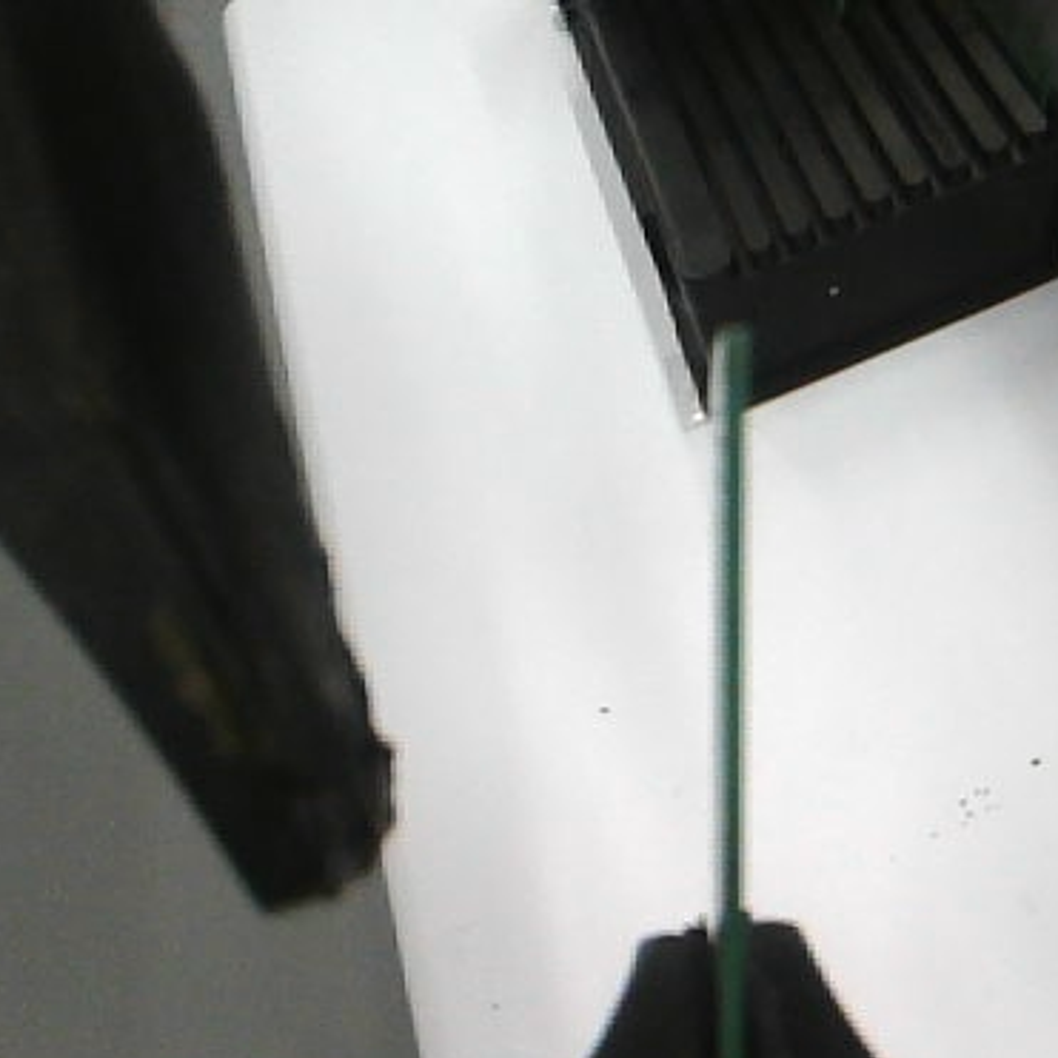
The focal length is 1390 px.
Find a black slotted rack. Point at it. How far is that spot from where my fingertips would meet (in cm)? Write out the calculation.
Where the fingertips would meet: at (727, 1034), depth: about 11.7 cm
Black slotted rack: at (851, 178), depth: about 31.4 cm
Ahead = object depth - fingertip depth = 31.4 - 11.7 = 19.7 cm
Right of the fingertips: about 2.9 cm
Down from the fingertips: about -13.9 cm
Total distance = sqrt(ahead^2 + right^2 + down^2) = sqrt(19.7^2 + 2.9^2 + (-13.9)^2) = 24.3 cm
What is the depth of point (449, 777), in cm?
29.2
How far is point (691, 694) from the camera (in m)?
0.285
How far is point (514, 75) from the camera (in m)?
0.384
